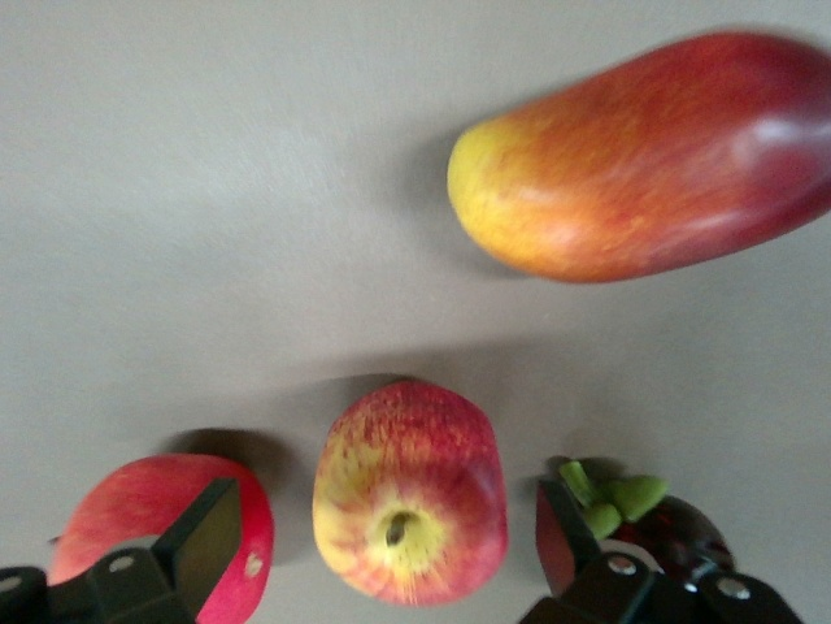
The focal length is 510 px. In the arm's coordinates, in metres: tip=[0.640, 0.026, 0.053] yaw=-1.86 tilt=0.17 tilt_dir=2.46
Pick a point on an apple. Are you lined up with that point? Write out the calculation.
Apple: pixel (409, 493)
Where the gripper would land: (388, 508)
Error right in the picture ~ 0.007 m
Error up in the picture ~ 0.008 m
Picture right, in the arm's axes = (cos(yaw), sin(yaw)) = (cos(-1.86), sin(-1.86)) = (-0.285, -0.958)
Picture up, in the arm's axes = (-sin(yaw), cos(yaw)) = (0.958, -0.285)
Move = error right * picture right + error up * picture up = 0.007 * (-0.285, -0.958) + 0.008 * (0.958, -0.285) = (0.006, -0.009) m
Goal = tip + move = (0.640, 0.026) + (0.006, -0.009) = (0.646, 0.017) m
Length of the move = sqrt(0.006**2 + (-0.009)**2) = 0.011 m
Lined up (within 0.02 m)? 0.011 < 0.02, so yes
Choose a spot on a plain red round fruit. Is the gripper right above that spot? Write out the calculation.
Plain red round fruit: pixel (142, 515)
Where the gripper would land: (388, 508)
Error right in the picture ~ -0.090 m
Error up in the picture ~ -0.010 m
Picture right, in the arm's axes = (cos(yaw), sin(yaw)) = (cos(-1.86), sin(-1.86)) = (-0.285, -0.958)
Picture up, in the arm's axes = (-sin(yaw), cos(yaw)) = (0.958, -0.285)
Move = error right * picture right + error up * picture up = -0.090 * (-0.285, -0.958) + (-0.010) * (0.958, -0.285) = (0.016, 0.089) m
Goal = tip + move = (0.640, 0.026) + (0.016, 0.089) = (0.656, 0.115) m
Length of the move = sqrt(0.016**2 + 0.089**2) = 0.090 m
Lined up (within 0.02 m)? 0.090 >= 0.02, so no
